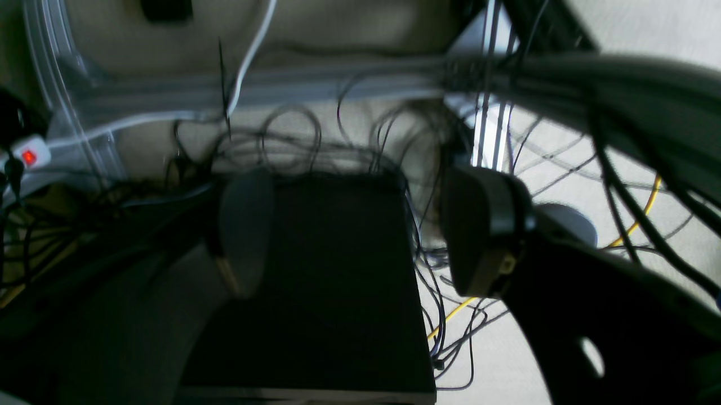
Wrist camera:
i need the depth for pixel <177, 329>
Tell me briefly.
Close to 2.9 inches.
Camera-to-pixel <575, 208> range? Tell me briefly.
Roughly 27.6 inches from the viewpoint.
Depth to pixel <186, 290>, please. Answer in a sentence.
The depth is 3.0 inches.
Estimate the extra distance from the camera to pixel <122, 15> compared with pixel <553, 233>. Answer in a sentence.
Pixel <122, 15> is farther by 19.2 inches.
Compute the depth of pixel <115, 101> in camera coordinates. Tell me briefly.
About 23.0 inches from the camera.
